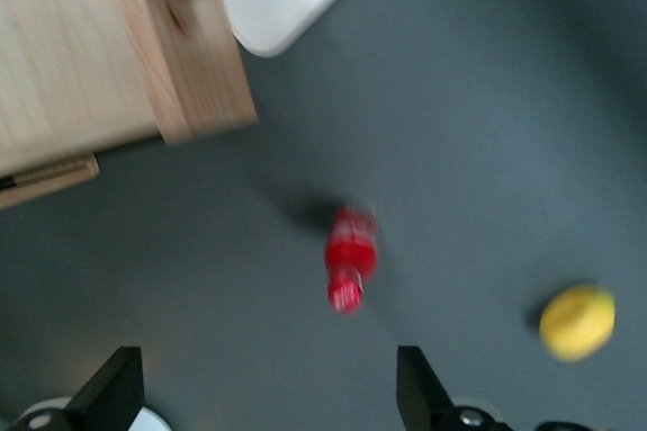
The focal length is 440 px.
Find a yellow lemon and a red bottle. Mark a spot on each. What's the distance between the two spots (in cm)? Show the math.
Yellow lemon: at (576, 323), depth ≈ 47.4 cm
Red bottle: at (349, 257), depth ≈ 40.0 cm
Gap in the image plane ≈ 27.4 cm
Depth gap = 47.4 - 40.0 = 7.4 cm
Distance = √(gap in the image plane² + depth gap²) = √(27.4² + 7.4²) = 28.4 cm
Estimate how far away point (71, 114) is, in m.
0.276
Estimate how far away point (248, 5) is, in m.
0.487
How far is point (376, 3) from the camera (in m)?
0.464
